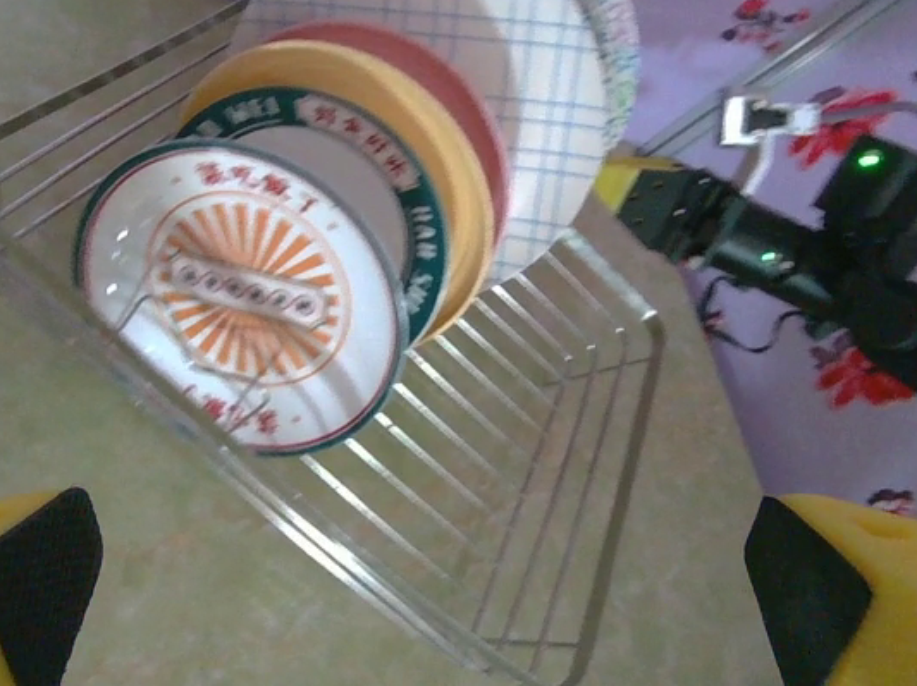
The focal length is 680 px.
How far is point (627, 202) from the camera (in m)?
0.466
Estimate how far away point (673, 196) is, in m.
0.457
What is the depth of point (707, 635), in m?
0.582
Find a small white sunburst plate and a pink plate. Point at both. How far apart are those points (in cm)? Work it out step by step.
Small white sunburst plate: at (269, 315), depth ≈ 36.0 cm
Pink plate: at (387, 45), depth ≈ 36.2 cm
Gap in the image plane ≈ 15.8 cm
Depth gap = 36.2 − 36.0 = 0.2 cm
Straight-line distance = √(gap in the image plane² + depth gap²) = √(15.8² + 0.2²) = 15.8 cm
